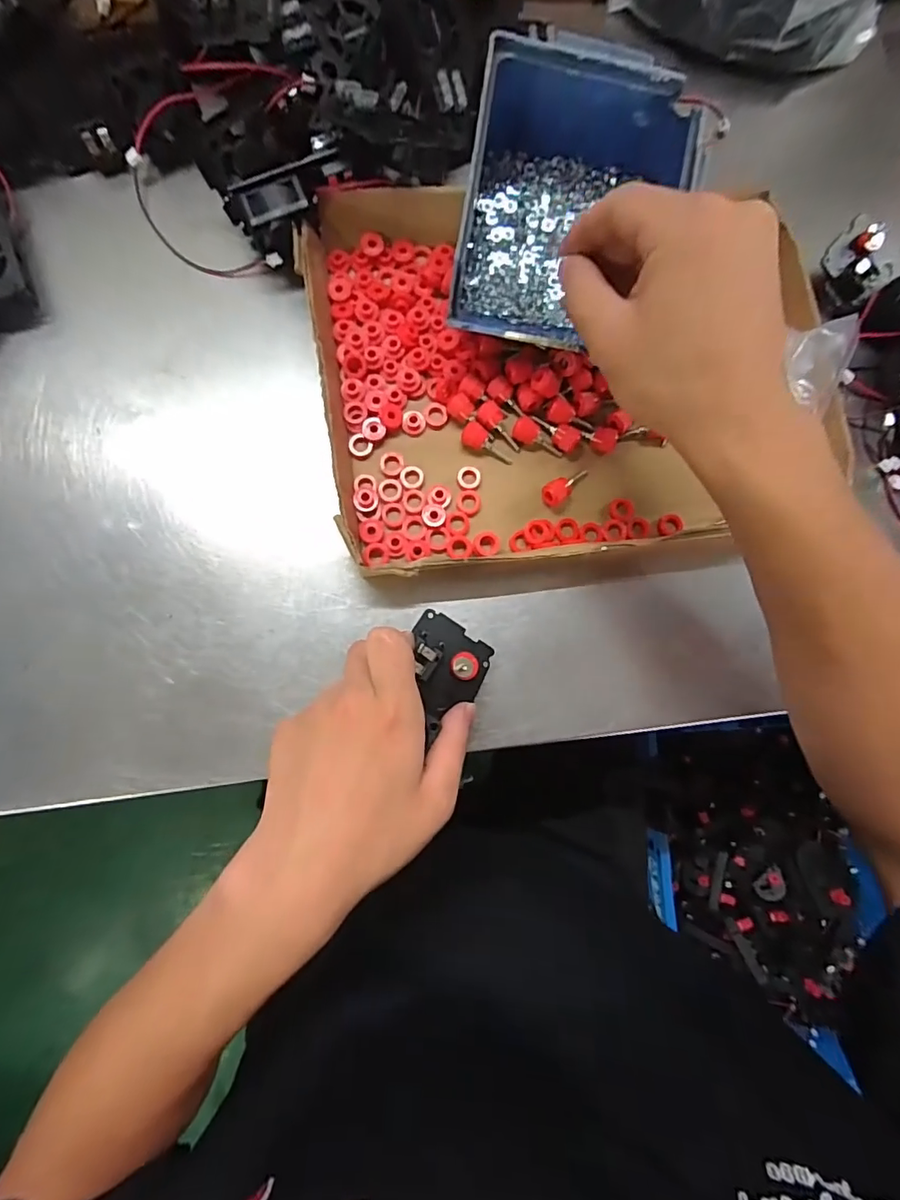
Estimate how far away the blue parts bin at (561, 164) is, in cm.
29.9
